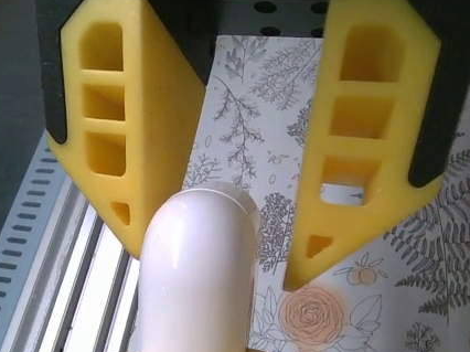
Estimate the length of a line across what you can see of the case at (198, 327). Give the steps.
Physical size ≈ 2.2 cm
Edges: (137, 322), (250, 332)
Apparent size = √((250 − 137)² + (332 − 322)²) = 113 px
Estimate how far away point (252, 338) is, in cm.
26.7
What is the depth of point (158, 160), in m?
0.10
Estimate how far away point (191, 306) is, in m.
0.07
